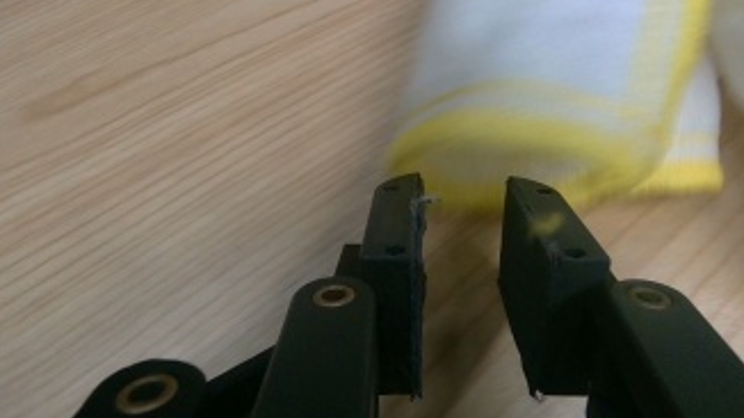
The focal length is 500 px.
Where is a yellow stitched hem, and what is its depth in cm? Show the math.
Pixel: (494, 142)
Edge pixels: (391, 158), (656, 158)
Span in the image = 656 - 391 = 265 px
Real span: about 5.6 cm
Distance from the camera = focal length * real span / span in the image = 500 * 5.6 / 265 = 10.6 cm
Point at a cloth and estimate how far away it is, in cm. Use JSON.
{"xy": [560, 94], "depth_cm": 10.4}
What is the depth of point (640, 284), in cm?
7.2
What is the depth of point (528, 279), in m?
0.080
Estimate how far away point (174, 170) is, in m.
0.118
